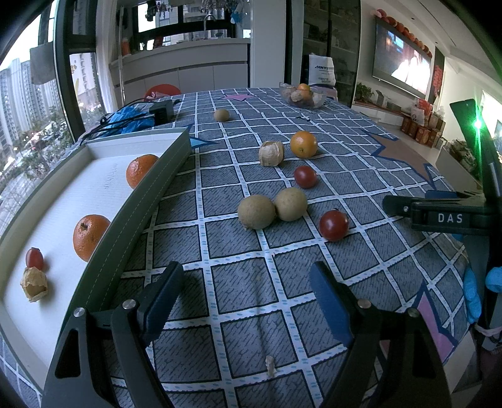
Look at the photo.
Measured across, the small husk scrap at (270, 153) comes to 0.027 metres.
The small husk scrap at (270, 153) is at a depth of 0.194 metres.
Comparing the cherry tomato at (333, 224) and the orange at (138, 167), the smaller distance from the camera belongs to the cherry tomato.
